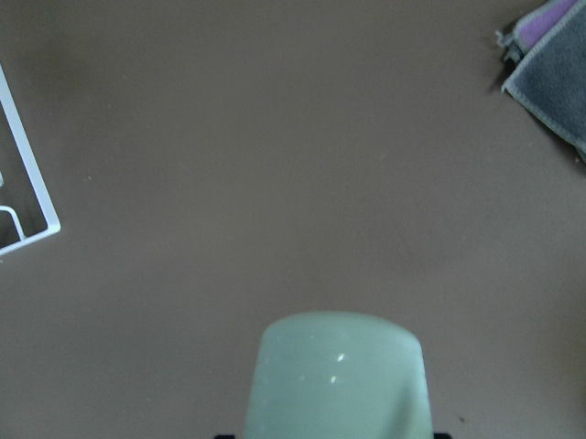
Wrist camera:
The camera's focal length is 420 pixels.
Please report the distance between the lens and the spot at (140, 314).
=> 35.3 centimeters
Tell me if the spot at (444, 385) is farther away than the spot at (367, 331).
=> yes
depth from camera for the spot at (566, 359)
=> 33.1 centimeters
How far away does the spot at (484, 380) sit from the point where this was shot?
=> 33.5 centimeters
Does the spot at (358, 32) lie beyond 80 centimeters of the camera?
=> no
